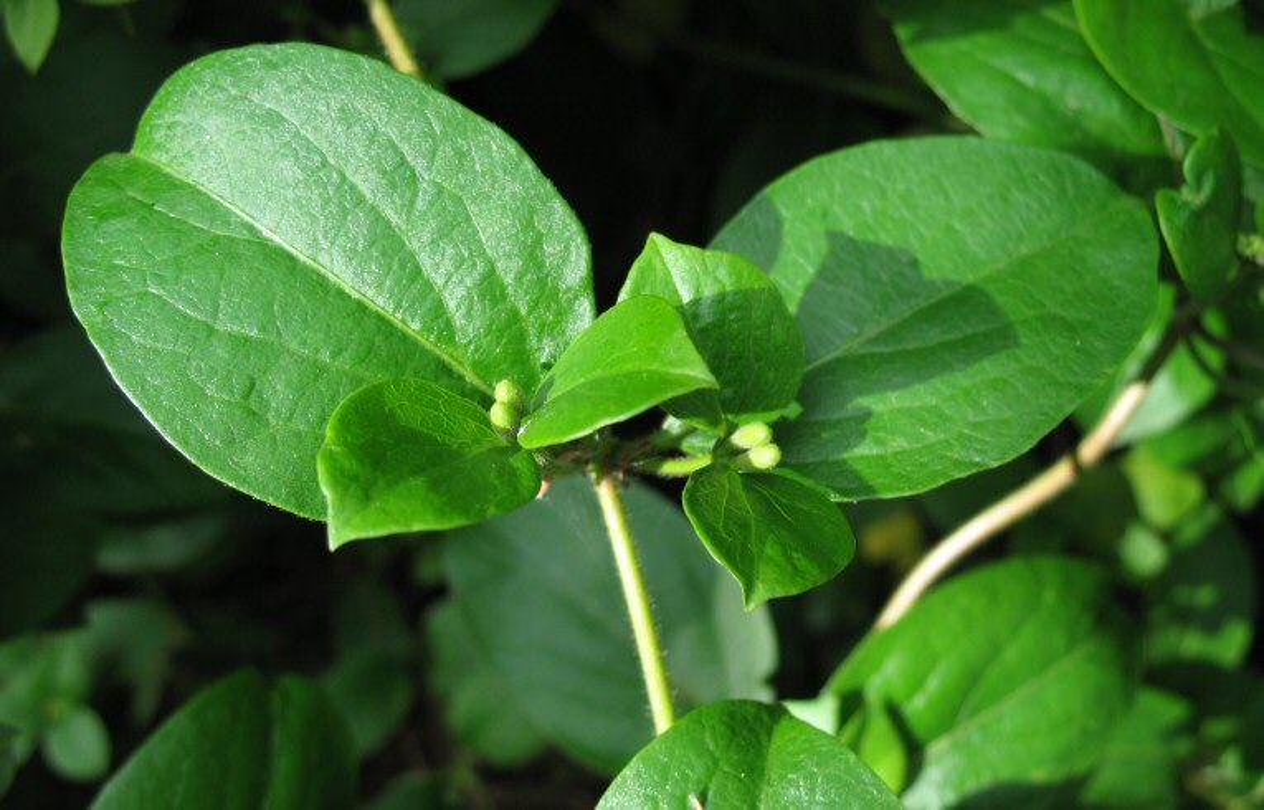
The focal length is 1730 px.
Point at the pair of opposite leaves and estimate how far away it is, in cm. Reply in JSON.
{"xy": [494, 285], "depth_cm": 16.0}
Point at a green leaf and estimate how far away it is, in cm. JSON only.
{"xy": [316, 258], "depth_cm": 15.9}
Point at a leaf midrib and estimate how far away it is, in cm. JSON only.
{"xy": [321, 271], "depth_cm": 15.9}
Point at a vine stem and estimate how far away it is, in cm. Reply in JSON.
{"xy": [1040, 483], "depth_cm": 21.0}
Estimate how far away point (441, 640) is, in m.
0.272
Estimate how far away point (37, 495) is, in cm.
22.1
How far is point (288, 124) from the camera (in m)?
0.159
